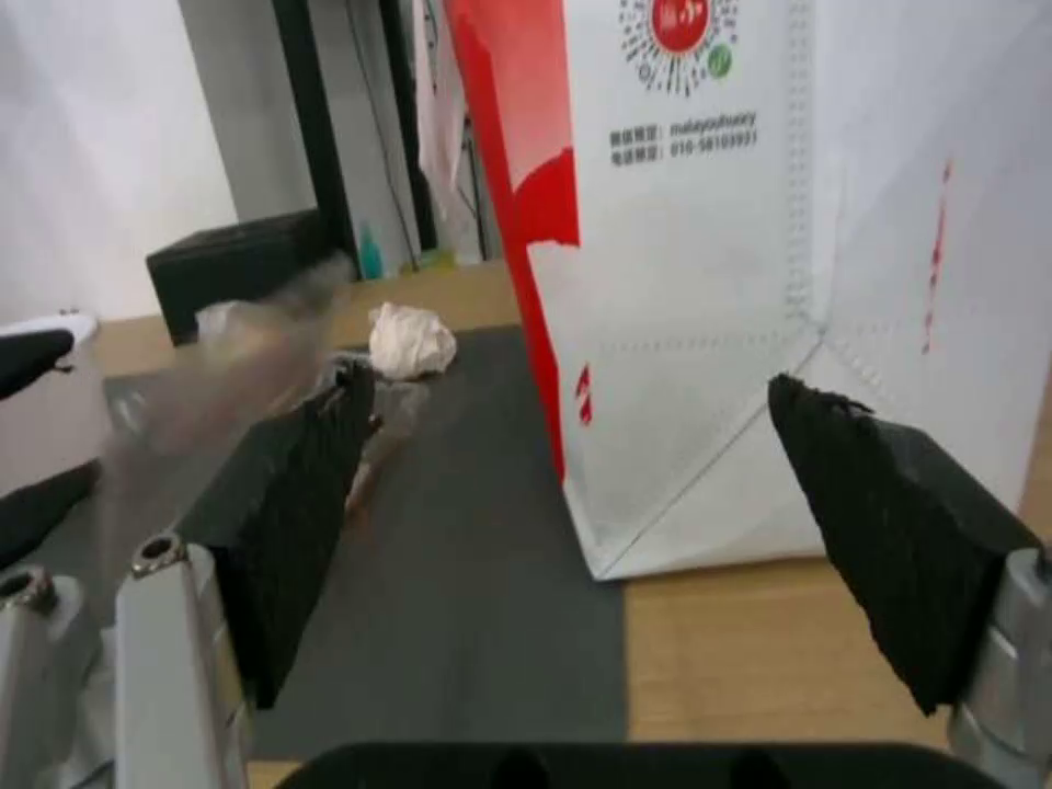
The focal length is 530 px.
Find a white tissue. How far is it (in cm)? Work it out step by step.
Position in the image: (411, 343)
Edge pixels: (369, 341), (455, 341)
Span in pixels = 455 − 369 = 86 px
Physical span ≈ 8.3 cm
Depth = focal length × physical span / span in pixels = 530 × 8.3 / 86 = 51.2 cm
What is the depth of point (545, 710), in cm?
24.5
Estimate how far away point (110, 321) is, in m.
0.881
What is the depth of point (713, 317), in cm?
23.7
